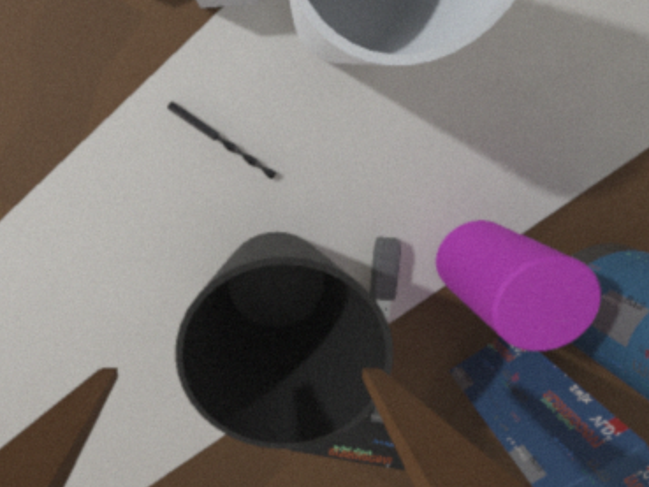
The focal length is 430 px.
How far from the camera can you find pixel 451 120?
0.25m

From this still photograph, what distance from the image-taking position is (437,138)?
0.25 m

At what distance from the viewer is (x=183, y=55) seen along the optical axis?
0.718 ft

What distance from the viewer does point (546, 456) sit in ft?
0.72

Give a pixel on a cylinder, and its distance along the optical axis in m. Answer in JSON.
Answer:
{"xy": [519, 285], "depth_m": 0.207}

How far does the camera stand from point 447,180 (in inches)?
10.27

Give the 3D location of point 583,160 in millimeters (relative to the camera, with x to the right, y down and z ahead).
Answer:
(136, -46, 269)

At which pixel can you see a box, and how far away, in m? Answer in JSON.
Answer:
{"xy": [583, 459], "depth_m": 0.210}

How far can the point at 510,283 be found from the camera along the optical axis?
206 mm

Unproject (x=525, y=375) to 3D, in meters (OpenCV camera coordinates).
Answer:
(0.105, 0.072, 0.262)

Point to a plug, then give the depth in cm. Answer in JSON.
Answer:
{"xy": [386, 271], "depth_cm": 26.0}

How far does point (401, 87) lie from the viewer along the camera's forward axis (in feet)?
0.79

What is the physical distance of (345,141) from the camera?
0.805 ft

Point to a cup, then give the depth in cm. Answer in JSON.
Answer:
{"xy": [282, 345], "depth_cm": 25.2}
